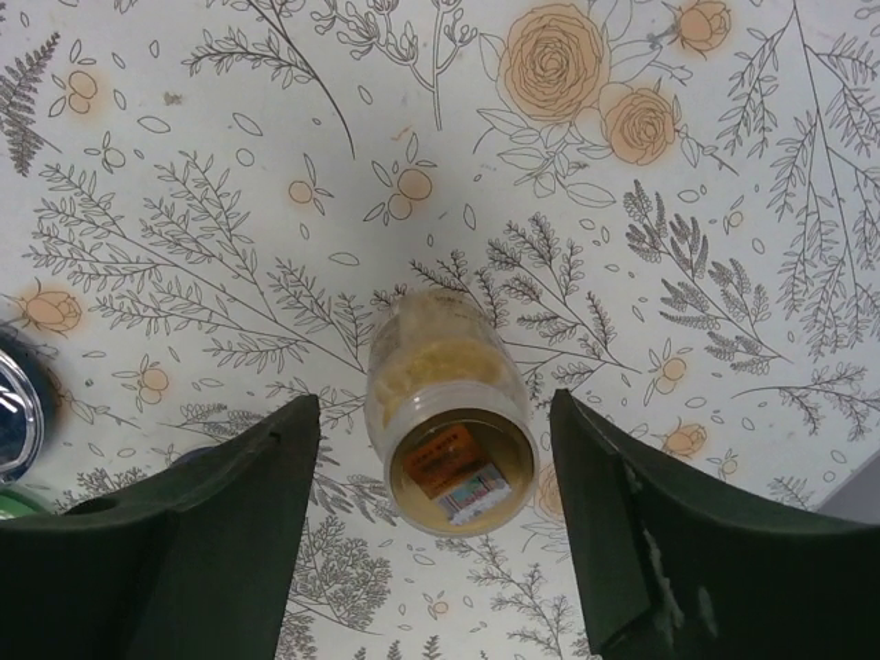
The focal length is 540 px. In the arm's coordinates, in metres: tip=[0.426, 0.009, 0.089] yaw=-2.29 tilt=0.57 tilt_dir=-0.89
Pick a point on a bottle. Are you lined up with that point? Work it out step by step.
Bottle: at (447, 398)
Going straight down, the gripper lands at: (435, 405)
Error right in the image ≈ 0.001 m
Error up in the image ≈ 0.008 m
Image right, in the arm's axes = (cos(yaw), sin(yaw)) = (cos(-2.29), sin(-2.29)) = (-0.659, -0.752)
Image up, in the arm's axes = (-sin(yaw), cos(yaw)) = (0.752, -0.659)
Move = error right × image right + error up × image up = 0.001 × (-0.659, -0.752) + 0.008 × (0.752, -0.659) = (0.005, -0.006) m
Target = tip + move = (0.426, 0.009) + (0.005, -0.006) = (0.431, 0.003) m
Distance to move = √(0.005² + (-0.006)²) = 0.008 m
Lined up (within 0.02 m)? 0.008 < 0.02, so yes
